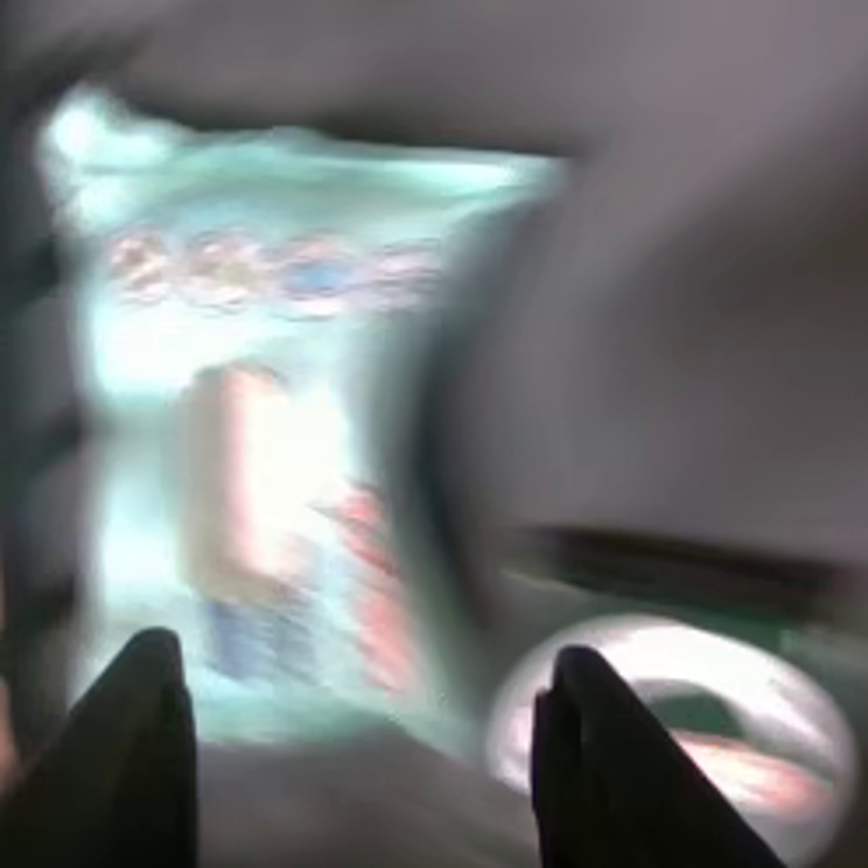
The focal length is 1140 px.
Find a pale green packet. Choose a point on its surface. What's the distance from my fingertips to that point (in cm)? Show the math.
Where the fingertips would meet: at (383, 710), depth: about 9.5 cm
Pale green packet: at (271, 250), depth: about 19.1 cm
Ahead = object depth - fingertip depth = 19.1 - 9.5 = 9.6 cm
Right of the fingertips: about -2.0 cm
Down from the fingertips: about -4.3 cm
Straight-line distance = sqrt(ahead^2 + right^2 + down^2) = sqrt(9.6^2 + (-2.0)^2 + (-4.3)^2) = 10.7 cm
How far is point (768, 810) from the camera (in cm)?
23.0
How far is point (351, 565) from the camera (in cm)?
19.9
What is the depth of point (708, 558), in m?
0.239
